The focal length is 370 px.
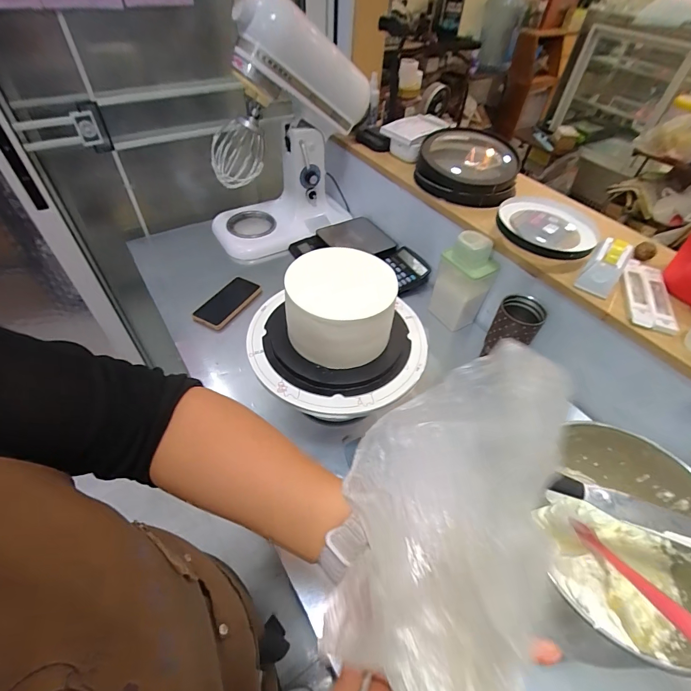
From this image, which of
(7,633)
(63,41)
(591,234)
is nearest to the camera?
(7,633)

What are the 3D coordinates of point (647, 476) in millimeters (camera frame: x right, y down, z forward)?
(377, 163, 462)

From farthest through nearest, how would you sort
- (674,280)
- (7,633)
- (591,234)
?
(591,234)
(674,280)
(7,633)

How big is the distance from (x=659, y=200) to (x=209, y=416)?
7.802ft

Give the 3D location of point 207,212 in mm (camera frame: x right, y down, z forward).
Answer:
(-533, -513, 1429)

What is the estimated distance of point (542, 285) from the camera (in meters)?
0.689

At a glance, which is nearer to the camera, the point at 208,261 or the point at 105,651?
the point at 105,651

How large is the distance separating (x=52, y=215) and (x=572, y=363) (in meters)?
1.258

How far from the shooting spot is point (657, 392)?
0.584 m

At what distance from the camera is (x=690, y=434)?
0.563 metres

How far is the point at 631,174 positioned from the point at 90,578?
2.828 metres

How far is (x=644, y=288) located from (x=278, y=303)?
63.8 centimetres

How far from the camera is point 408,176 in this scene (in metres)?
0.891

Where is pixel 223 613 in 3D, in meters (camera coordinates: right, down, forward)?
(-0.113, 0.249, 0.343)

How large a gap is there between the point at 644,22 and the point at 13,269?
9.939ft

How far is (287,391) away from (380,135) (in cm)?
76.3

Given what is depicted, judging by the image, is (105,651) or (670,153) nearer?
(105,651)

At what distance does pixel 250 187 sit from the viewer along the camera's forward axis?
122.1cm

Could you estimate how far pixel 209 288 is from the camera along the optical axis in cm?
108.0

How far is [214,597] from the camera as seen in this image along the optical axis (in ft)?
1.148

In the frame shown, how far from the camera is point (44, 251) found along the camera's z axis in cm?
114.8

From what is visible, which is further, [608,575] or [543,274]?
[543,274]

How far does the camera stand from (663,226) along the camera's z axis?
186.9cm
